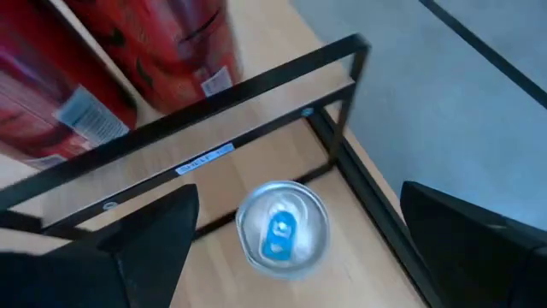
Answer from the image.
Along the approach direction, how far is the red can near (166, 38) past the fingertips? A rough figure will do.
Answer:
Roughly 3cm
How far must the arm move sideways so the gripper is aligned with the red can near (166, 38)? A rough figure will do.
Answer:
6cm to the left
